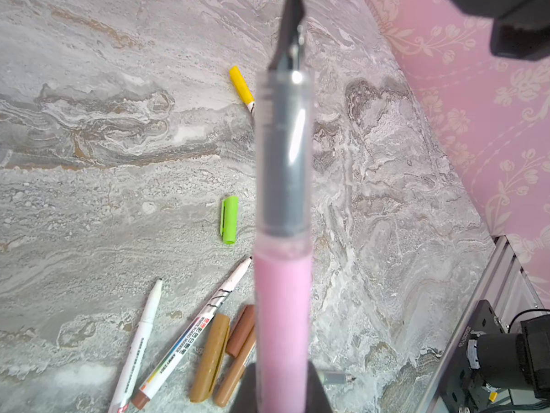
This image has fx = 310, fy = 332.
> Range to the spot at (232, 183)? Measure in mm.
305
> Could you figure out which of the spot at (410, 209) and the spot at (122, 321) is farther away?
spot at (410, 209)
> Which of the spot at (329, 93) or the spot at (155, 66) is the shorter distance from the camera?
spot at (155, 66)
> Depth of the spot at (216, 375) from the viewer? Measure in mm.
235
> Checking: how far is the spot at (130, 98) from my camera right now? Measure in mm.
282
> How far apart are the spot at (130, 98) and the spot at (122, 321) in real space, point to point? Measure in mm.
179
